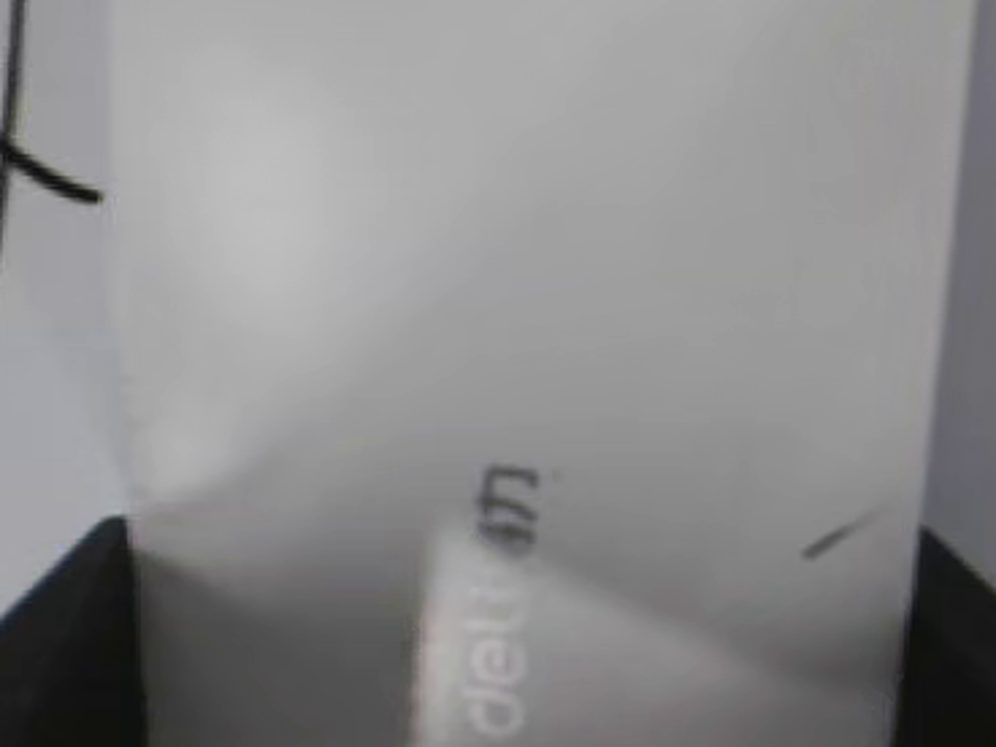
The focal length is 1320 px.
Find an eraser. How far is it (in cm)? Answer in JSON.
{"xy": [534, 209], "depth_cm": 9.1}
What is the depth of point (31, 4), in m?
0.123
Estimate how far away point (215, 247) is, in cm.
9.5
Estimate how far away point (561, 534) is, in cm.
9.6
